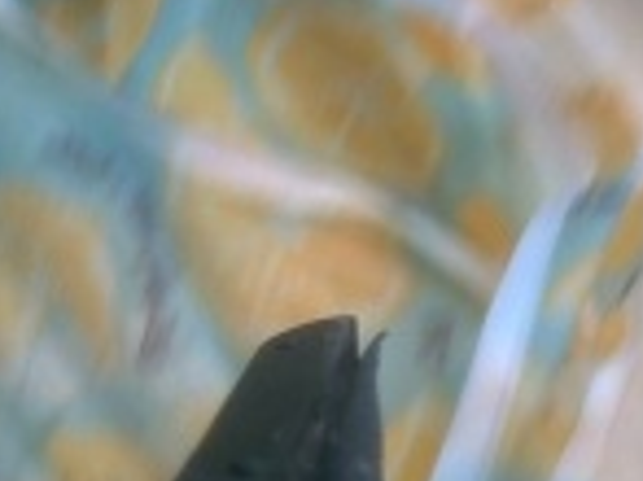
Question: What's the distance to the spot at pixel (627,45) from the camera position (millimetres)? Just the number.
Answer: 267

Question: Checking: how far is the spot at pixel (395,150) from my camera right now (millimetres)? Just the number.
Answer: 218

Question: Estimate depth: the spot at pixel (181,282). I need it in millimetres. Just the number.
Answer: 200

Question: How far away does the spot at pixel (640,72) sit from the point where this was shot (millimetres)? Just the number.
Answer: 262

